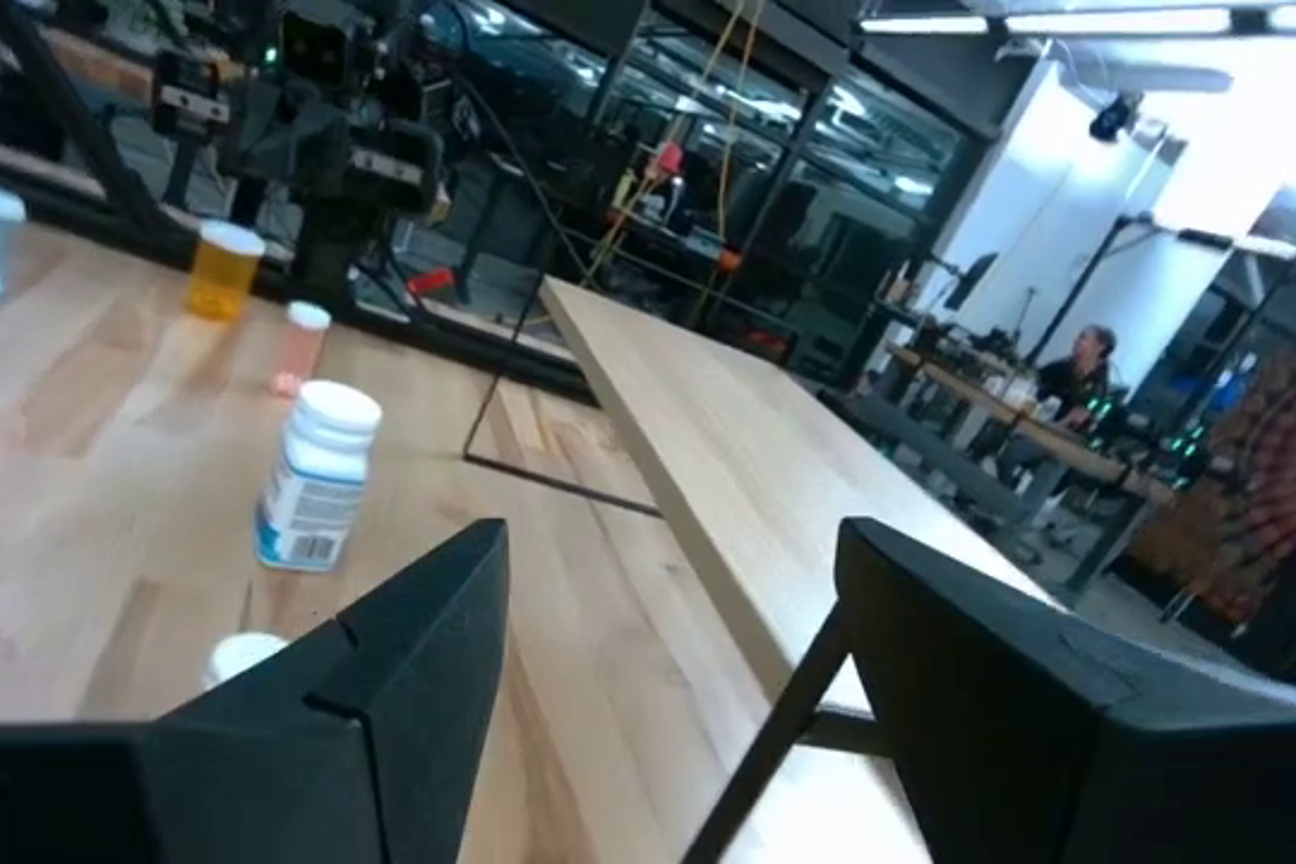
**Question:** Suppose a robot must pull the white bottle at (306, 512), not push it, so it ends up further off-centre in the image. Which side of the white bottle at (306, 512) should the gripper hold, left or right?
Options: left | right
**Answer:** left

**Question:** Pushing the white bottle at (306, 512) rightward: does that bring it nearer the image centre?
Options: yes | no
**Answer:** yes

